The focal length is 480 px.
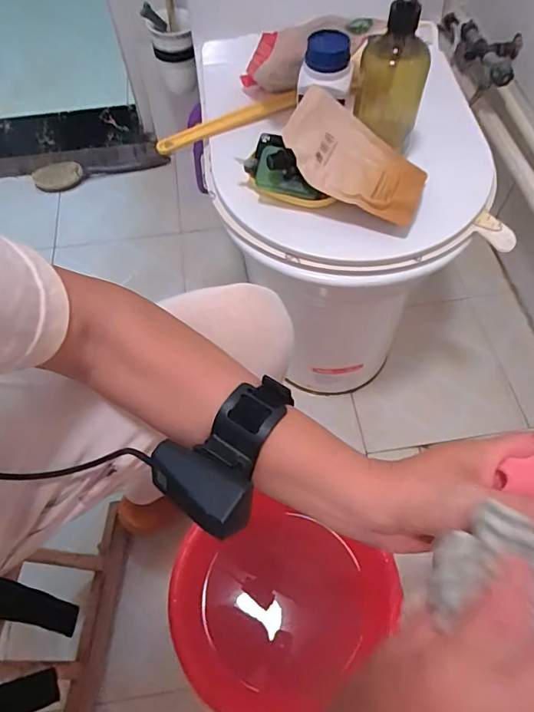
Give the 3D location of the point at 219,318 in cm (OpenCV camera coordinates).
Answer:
(-3.9, -3.1, 39.8)

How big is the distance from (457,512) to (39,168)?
125.5 centimetres

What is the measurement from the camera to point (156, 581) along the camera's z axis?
0.769 m

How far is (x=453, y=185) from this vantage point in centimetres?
59.1

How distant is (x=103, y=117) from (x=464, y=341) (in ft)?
3.436

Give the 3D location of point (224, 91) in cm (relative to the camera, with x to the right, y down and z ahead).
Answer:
(-6.9, -42.5, 77.0)

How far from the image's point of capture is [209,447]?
0.306 metres

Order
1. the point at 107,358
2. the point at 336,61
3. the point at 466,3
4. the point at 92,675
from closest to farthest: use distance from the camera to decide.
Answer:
1. the point at 107,358
2. the point at 336,61
3. the point at 92,675
4. the point at 466,3

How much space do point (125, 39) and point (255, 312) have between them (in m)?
0.927

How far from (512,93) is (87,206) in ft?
3.066

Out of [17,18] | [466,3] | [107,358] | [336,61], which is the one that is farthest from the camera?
[17,18]

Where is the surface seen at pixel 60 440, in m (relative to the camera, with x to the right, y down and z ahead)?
(-0.169, 0.069, 0.390)

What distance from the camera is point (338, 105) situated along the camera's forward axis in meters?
0.548

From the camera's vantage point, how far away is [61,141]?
1.223 metres

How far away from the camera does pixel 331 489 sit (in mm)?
286

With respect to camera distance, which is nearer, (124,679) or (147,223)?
(124,679)

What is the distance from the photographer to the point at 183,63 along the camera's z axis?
0.947m

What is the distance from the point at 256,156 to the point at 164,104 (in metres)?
0.657

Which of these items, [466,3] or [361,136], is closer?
[361,136]

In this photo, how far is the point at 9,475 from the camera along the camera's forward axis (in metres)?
0.384

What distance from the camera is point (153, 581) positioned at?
0.769 metres

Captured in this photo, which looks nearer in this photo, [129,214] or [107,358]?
[107,358]

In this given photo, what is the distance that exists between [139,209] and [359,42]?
27.82 inches
